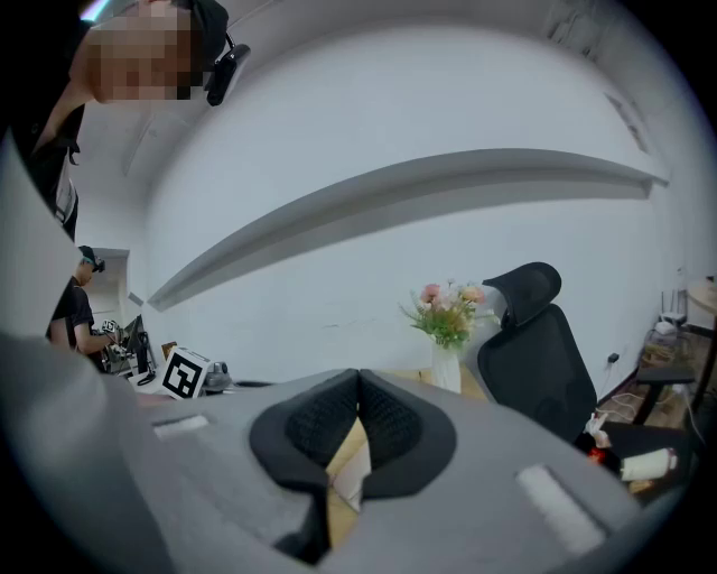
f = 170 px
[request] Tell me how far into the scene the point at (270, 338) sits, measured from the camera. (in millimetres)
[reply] 843 millimetres
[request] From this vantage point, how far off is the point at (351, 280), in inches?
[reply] 28.4 inches
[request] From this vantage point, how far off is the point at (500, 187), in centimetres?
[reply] 55.8 centimetres
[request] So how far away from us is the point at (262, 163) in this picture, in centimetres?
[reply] 63.7 centimetres
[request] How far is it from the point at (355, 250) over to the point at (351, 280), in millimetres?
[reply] 131 millimetres
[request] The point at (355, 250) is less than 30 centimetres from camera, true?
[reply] no
